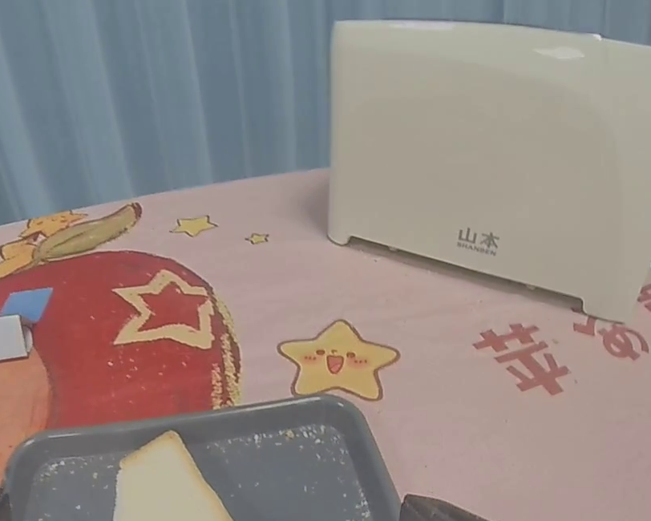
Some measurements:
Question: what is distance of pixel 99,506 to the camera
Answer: 132 millimetres.

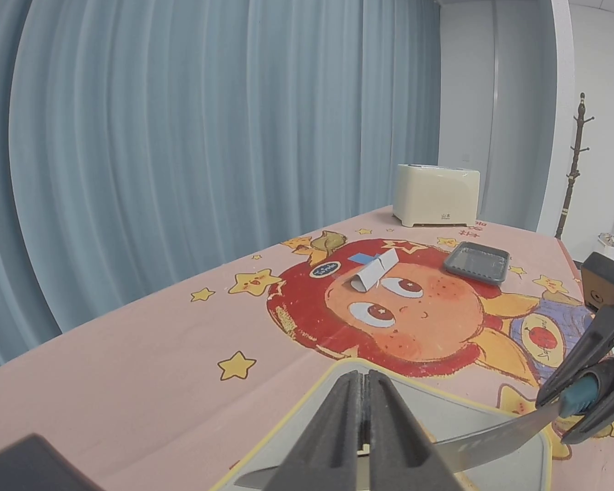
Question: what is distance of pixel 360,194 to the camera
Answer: 1535 millimetres.

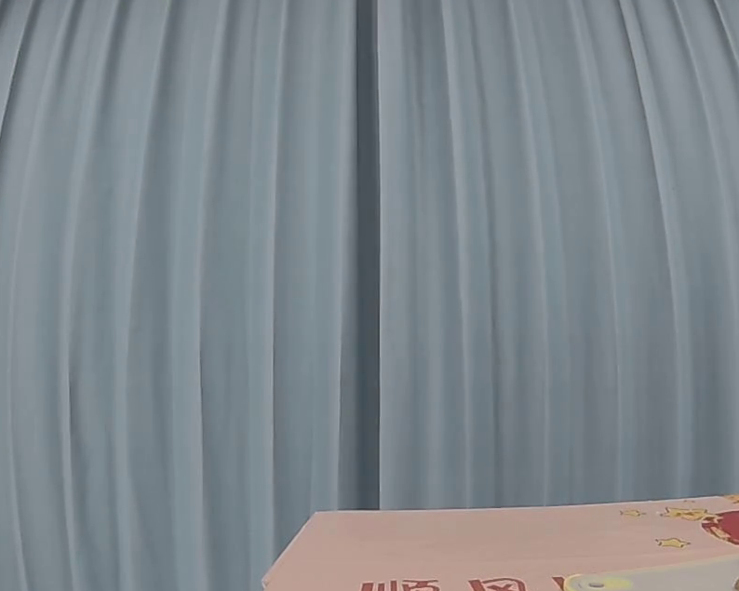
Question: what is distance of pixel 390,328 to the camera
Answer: 1174 millimetres.

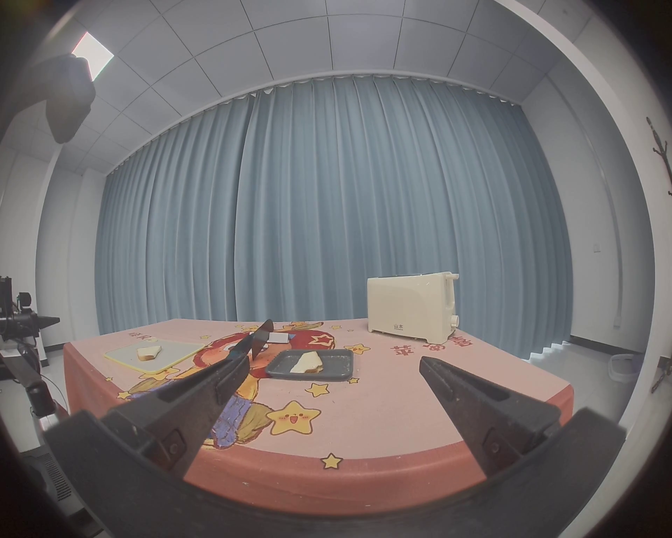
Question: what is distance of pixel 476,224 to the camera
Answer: 1124 millimetres.

